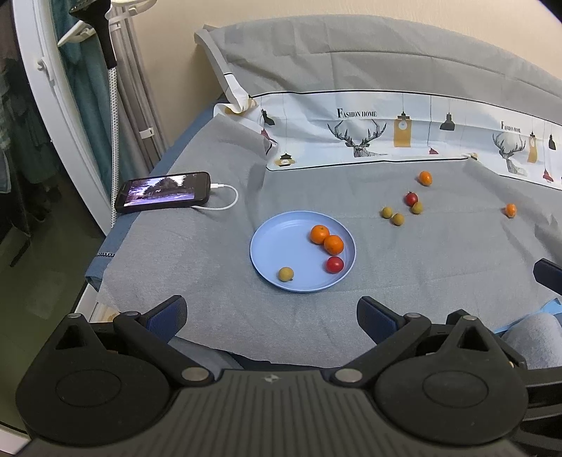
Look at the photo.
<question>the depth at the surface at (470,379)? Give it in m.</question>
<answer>Looking through the camera, the surface at (470,379) is about 0.047 m away.</answer>
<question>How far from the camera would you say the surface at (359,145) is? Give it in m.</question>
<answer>The depth at the surface at (359,145) is 0.757 m.</answer>
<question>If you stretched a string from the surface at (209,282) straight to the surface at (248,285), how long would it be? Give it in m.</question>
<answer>The distance from the surface at (209,282) to the surface at (248,285) is 0.085 m.</answer>
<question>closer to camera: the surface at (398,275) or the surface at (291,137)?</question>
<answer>Checking the surface at (398,275) against the surface at (291,137), the one with less depth is the surface at (398,275).</answer>
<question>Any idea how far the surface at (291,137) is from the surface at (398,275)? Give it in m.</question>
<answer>The surface at (291,137) and the surface at (398,275) sit about 0.520 m from each other.</answer>
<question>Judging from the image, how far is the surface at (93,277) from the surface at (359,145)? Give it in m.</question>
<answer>The vector from the surface at (93,277) to the surface at (359,145) has a length of 0.773 m.</answer>
